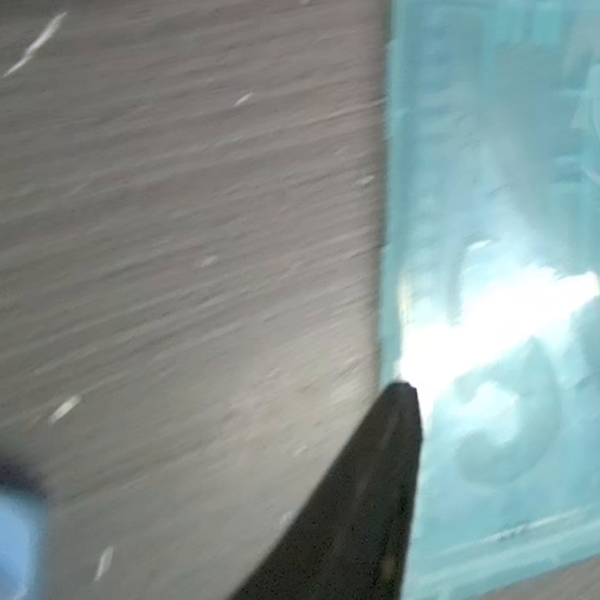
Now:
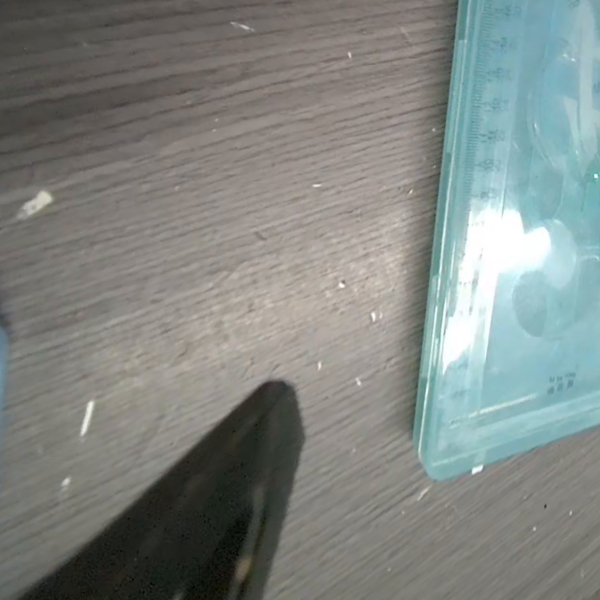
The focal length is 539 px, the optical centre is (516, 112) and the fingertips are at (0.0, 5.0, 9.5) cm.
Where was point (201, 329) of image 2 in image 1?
[188, 490]
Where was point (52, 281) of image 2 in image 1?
[79, 460]
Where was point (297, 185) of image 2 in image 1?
[259, 372]
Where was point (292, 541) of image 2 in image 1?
out of view
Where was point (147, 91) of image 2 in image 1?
[139, 318]
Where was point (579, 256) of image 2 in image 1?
[523, 411]
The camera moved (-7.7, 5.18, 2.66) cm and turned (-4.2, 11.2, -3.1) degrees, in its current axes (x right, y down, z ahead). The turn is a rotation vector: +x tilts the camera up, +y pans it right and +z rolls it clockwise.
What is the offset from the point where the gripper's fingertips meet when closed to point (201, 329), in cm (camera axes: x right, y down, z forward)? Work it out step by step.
Match in image 1: (188, 490)
Lens distortion: small
Without the rotation = (188, 490) rotated by (4.2, -11.2, 3.1) degrees = (22, 464)
Parallax in x = 22 - 201 = -179 px
Pixels from centre = 22 - 516 = -494 px
Depth = (focal length * move right - pixels from centre * move ahead) / parallax = (539 * (-7.7) - (-494) * 2.66) / (-179) = (-4150.3 - (-1314.04)) / (-179) = -2836.26 / (-179) = 15.8 cm
Right of the camera ≈ -9.2 cm
Down from the camera ≈ 6.0 cm
Offset = (right, down, depth) - fingertips = (-9.2, 6.0, 15.8) - (0.0, 5.0, 9.5) = (-9.2, 1.0, 6.3) cm
Between the fingers? no
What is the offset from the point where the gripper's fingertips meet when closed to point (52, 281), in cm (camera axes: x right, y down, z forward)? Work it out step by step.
Match in image 1: (79, 460)
Lens distortion: small
Without the rotation = (79, 460) rotated by (4.2, -11.2, 3.1) degrees = (-124, 441)
Parallax in x = -124 - 52 = -176 px
Pixels from centre = -124 - 516 = -640 px
Depth = (focal length * move right - pixels from centre * move ahead) / parallax = (539 * (-7.7) - (-640) * 2.66) / (-176) = (-4150.3 - (-1702.4)) / (-176) = -2447.9 / (-176) = 13.9 cm
Right of the camera ≈ -12.0 cm
Down from the camera ≈ 4.1 cm
Offset = (right, down, depth) - fingertips = (-12.0, 4.1, 13.9) - (0.0, 5.0, 9.5) = (-12.0, -0.9, 4.4) cm
Between the fingers? no
